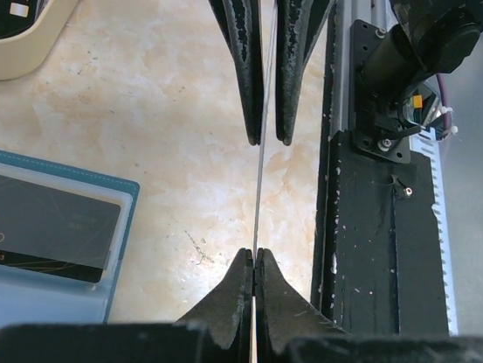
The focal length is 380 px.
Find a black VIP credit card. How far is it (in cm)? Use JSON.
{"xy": [37, 227], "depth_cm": 23.3}
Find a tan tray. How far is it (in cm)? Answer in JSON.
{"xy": [0, 59], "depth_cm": 25.4}
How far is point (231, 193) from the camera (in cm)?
31.2
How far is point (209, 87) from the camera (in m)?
0.349
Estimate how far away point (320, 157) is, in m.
0.366
